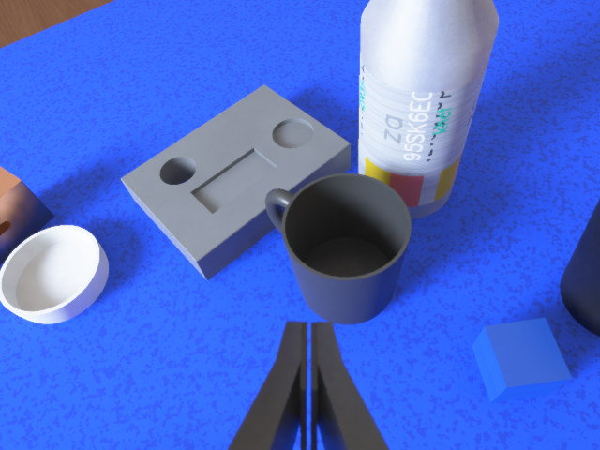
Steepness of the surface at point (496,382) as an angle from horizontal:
90°
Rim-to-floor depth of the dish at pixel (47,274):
1.4 centimetres
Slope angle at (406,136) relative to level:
90°
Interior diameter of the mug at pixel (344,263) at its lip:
6.7 centimetres
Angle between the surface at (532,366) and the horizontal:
0°
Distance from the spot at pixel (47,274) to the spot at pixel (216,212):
13.2 centimetres
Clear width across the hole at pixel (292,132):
3.2 centimetres
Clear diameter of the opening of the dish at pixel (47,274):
6.5 centimetres
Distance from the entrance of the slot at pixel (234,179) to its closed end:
0.4 centimetres
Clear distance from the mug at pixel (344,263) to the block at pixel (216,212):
0.7 centimetres
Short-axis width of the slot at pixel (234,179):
2.7 centimetres
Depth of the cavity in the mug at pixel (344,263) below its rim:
6.3 centimetres
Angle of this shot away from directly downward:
34°
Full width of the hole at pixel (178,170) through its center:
2.8 centimetres
